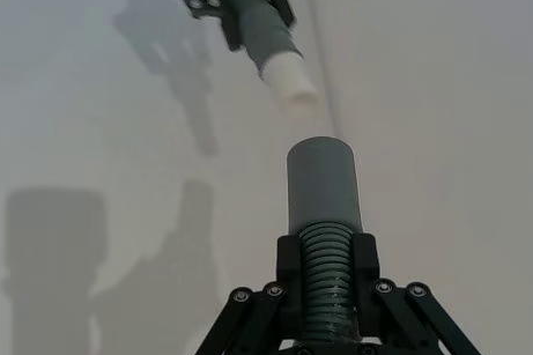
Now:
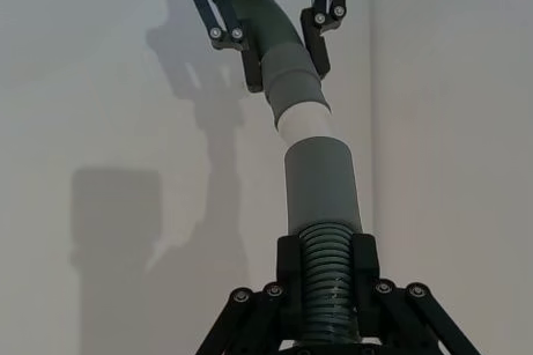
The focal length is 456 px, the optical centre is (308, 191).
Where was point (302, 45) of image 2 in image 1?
[269, 4]
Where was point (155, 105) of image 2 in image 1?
[135, 85]
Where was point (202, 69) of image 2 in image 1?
[168, 47]
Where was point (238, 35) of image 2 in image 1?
[216, 2]
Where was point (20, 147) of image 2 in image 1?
[28, 138]
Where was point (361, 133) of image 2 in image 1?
[316, 87]
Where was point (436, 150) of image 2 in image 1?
[385, 93]
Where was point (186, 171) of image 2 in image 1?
[175, 140]
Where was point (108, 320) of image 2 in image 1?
[139, 276]
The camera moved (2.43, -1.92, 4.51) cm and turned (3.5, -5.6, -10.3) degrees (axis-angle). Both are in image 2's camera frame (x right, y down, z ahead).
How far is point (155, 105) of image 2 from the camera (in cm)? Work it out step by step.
Match in image 1: (135, 85)
Lens distortion: small
Without the rotation = (135, 85) rotated by (-3.5, 5.6, 10.3) degrees = (204, 93)
Shift in x = 204 - 155 = 49 px
Pixels from centre = 204 - 308 = -104 px
Depth = (focal length · move right - pixels from centre · move ahead) / shift = (456 · 2.43 - (-104) · 4.51) / 49 = (1108.08 - (-469.04)) / 49 = 1577.12 / 49 = 32.2 cm
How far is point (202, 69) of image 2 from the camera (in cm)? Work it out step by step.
Match in image 1: (168, 47)
Lens distortion: small
Without the rotation = (168, 47) rotated by (-3.5, 5.6, 10.3) degrees = (242, 62)
Shift in x = 242 - 202 = 40 px
Pixels from centre = 242 - 308 = -66 px
Depth = (focal length · move right - pixels from centre · move ahead) / shift = (456 · 2.43 - (-66) · 4.51) / 40 = (1108.08 - (-297.66)) / 40 = 1405.74 / 40 = 35.1 cm
